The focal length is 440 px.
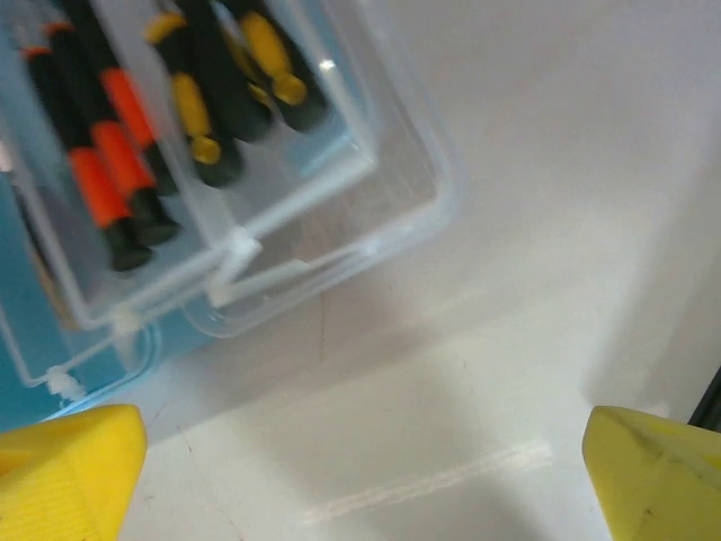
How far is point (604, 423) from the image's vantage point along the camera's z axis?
8.7cm

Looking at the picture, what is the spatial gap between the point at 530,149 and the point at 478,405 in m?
0.141

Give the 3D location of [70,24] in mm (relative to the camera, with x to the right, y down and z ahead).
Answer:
(-107, -91, 163)

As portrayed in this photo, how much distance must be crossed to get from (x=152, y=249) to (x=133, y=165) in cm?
3.1

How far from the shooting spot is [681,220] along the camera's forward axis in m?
0.210

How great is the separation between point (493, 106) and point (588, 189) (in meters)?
0.065

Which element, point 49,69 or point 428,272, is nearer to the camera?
point 49,69

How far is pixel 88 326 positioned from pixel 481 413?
0.197 m

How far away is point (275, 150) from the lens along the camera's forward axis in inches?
5.48

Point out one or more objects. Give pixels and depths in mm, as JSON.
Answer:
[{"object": "lid", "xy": [372, 215], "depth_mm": 255}]

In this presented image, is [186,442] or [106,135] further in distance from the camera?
[186,442]

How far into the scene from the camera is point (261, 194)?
0.140 metres

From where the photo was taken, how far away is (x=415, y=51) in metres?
0.241

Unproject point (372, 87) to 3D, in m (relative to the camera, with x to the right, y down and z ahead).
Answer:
(0.008, -0.103, 0.249)

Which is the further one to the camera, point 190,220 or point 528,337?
point 528,337

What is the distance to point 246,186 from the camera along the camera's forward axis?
0.142 metres

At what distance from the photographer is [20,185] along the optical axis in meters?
0.223

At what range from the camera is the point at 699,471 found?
0.065 metres
